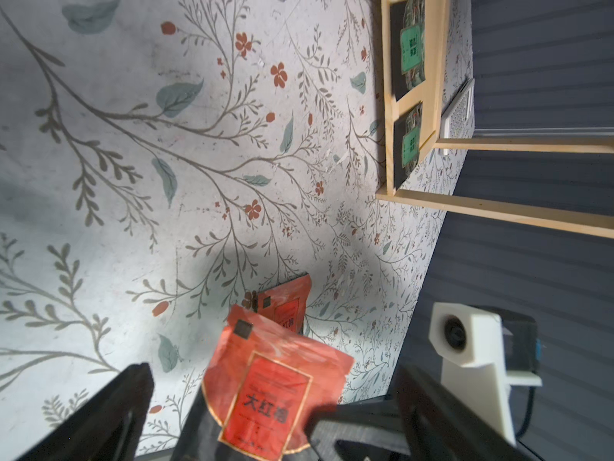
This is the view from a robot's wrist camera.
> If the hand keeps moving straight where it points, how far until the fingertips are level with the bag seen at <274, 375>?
3.6 centimeters
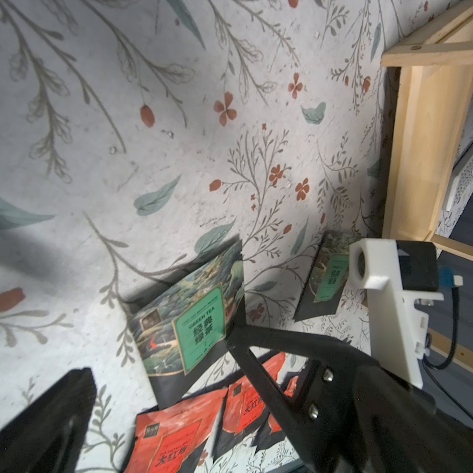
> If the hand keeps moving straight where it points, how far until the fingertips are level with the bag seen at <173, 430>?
4.8 centimeters
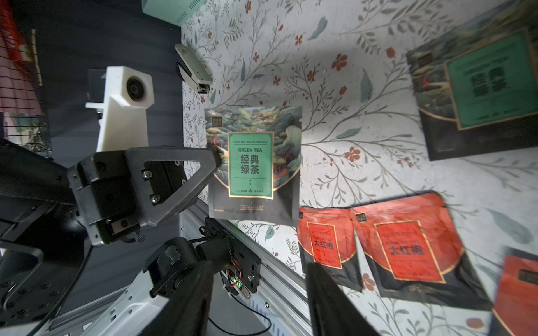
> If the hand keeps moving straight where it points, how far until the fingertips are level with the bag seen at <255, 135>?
7.7 centimeters
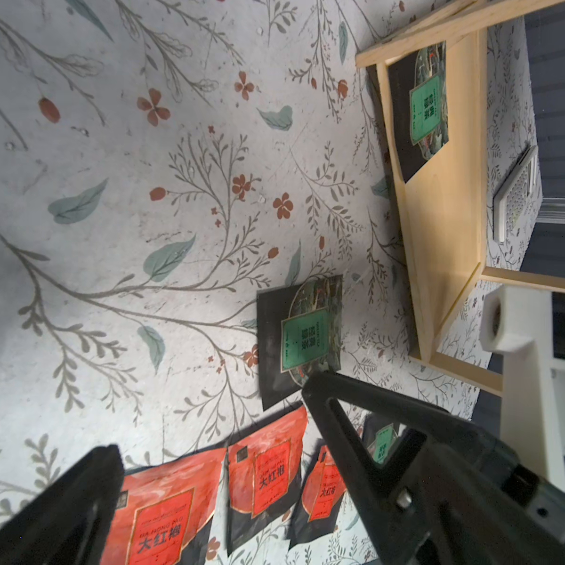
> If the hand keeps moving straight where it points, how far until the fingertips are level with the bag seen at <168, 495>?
5.0 centimeters
